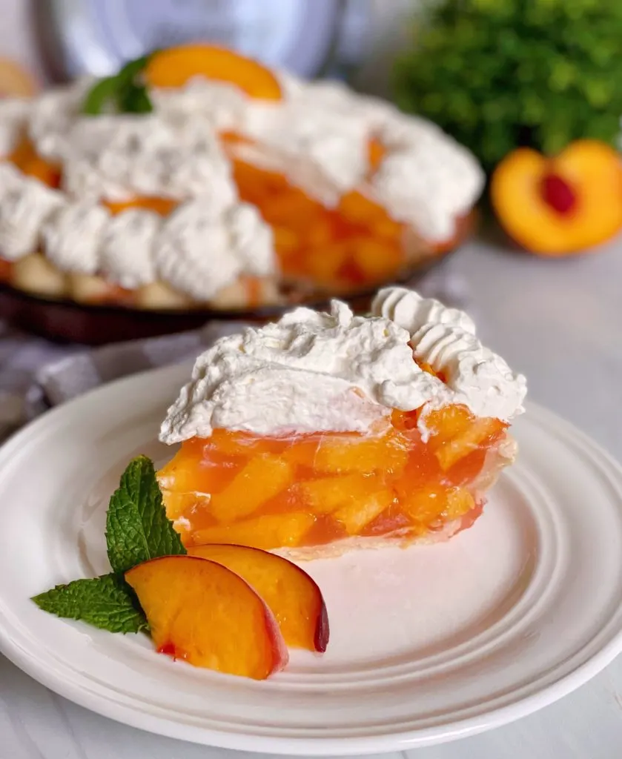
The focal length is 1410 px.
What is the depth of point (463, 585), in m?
0.436
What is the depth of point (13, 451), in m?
0.471
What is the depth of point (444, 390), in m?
0.430
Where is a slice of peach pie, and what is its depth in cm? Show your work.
Pixel: (340, 431)
Edge pixels: (158, 476), (525, 388)
Apparent size = sqrt((525 - 158)^2 + (476 - 388)^2) = 377 px
Physical size ≈ 11.7 cm
Distance = focal length * physical size / apparent size = 1410 * 11.7 / 377 = 43.8 cm
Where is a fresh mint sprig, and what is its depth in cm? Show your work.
Pixel: (124, 554)
Edge pixels: (88, 623), (152, 462)
Apparent size = sqrt((152 - 88)^2 + (623 - 462)^2) = 173 px
Physical size ≈ 5.1 cm
Distance = focal length * physical size / apparent size = 1410 * 5.1 / 173 = 41.6 cm
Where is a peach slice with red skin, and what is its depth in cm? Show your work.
Pixel: (207, 617)
Edge pixels: (133, 568), (285, 665)
Apparent size = sqrt((285 - 133)^2 + (665 - 568)^2) = 180 px
Physical size ≈ 5.0 cm
Distance = focal length * physical size / apparent size = 1410 * 5.0 / 180 = 39.2 cm
